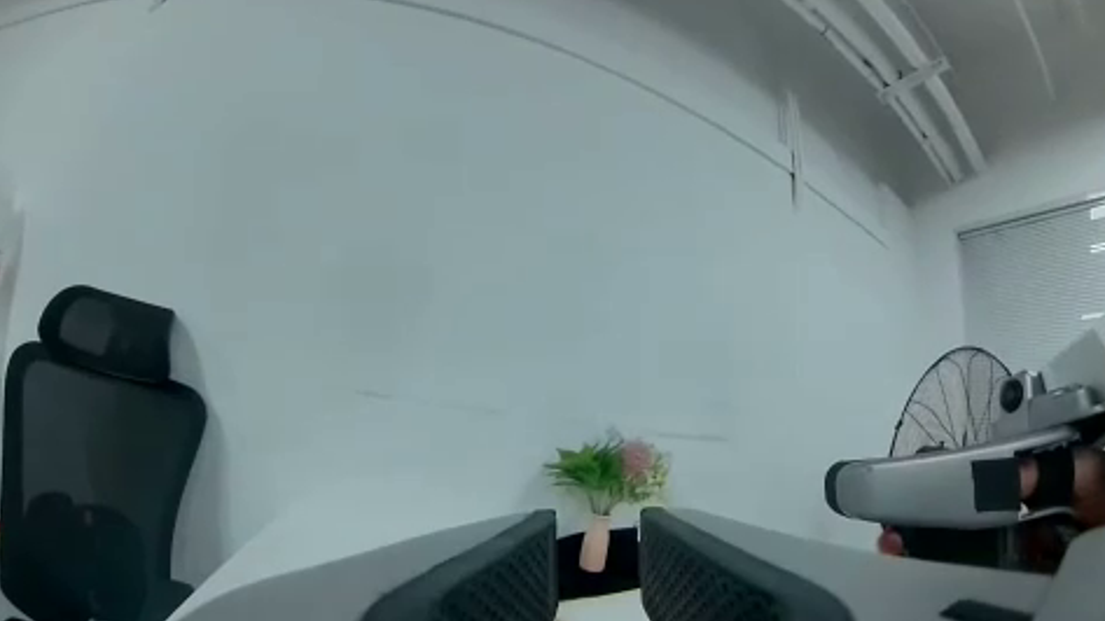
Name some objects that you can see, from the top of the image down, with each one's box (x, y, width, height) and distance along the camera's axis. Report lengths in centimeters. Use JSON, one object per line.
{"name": "green plant", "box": [544, 432, 124, 84], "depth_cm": 71.2}
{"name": "pink vase", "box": [579, 516, 31, 58], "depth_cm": 68.9}

